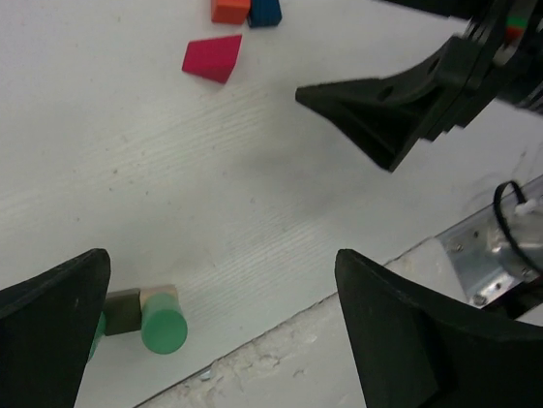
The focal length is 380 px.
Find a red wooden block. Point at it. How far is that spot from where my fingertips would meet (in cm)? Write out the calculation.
Where the fingertips would meet: pixel (218, 275), depth ≈ 14.8 cm
Red wooden block: pixel (210, 59), depth ≈ 32.7 cm
Forward = object depth − fingertip depth = 32.7 − 14.8 = 17.9 cm
Right of the fingertips ≈ -1.7 cm
Down from the fingertips ≈ -15.8 cm
Total distance = √(forward² + right² + down²) = √(17.9² + (-1.7)² + (-15.8)²) = 23.9 cm
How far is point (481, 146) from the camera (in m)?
0.415
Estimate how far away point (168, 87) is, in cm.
33.5
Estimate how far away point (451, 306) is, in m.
0.087
